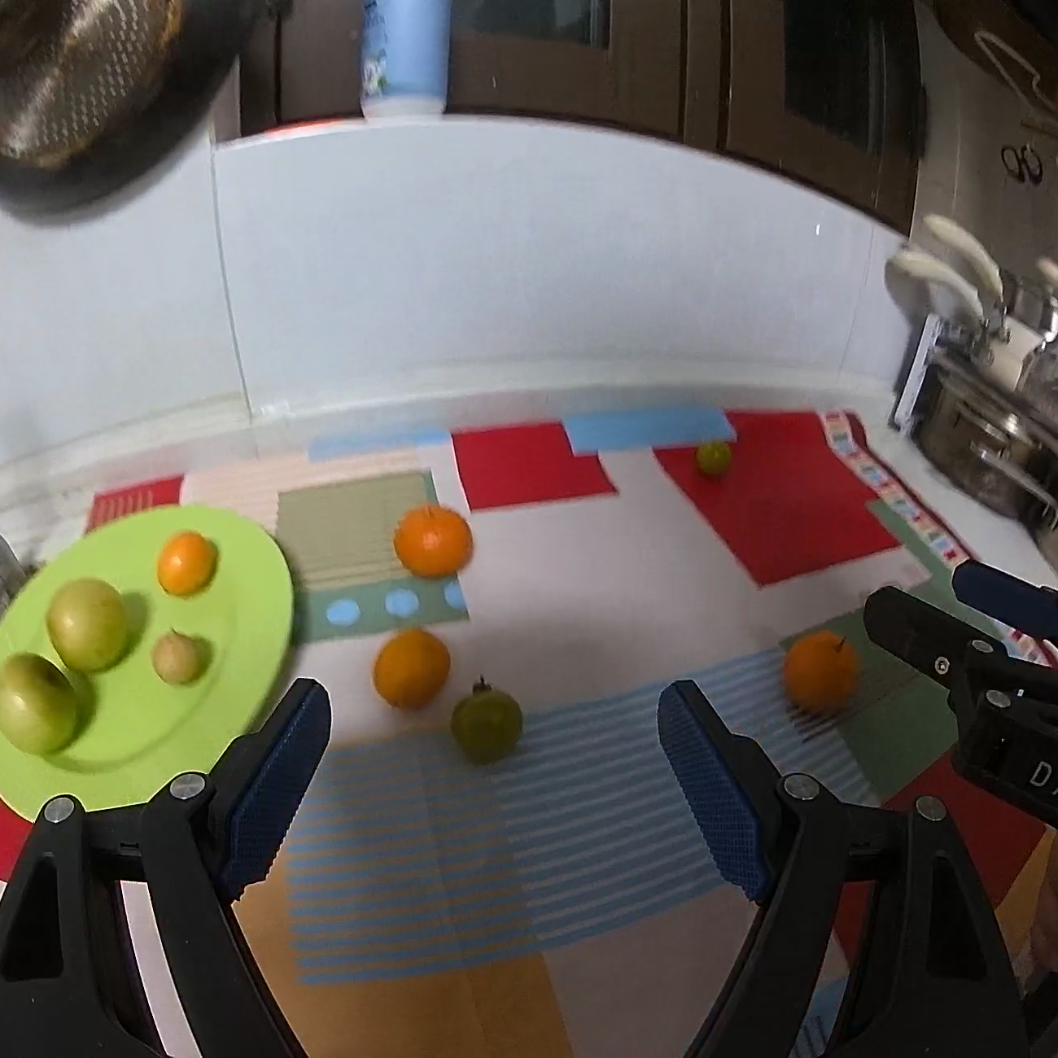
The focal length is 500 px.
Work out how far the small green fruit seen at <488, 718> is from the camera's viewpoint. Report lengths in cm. 18.3 cm.
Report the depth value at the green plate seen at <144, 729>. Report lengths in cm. 18.2 cm.
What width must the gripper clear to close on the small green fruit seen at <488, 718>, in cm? 2.8 cm.
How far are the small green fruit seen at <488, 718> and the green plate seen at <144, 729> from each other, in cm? 16.3 cm.
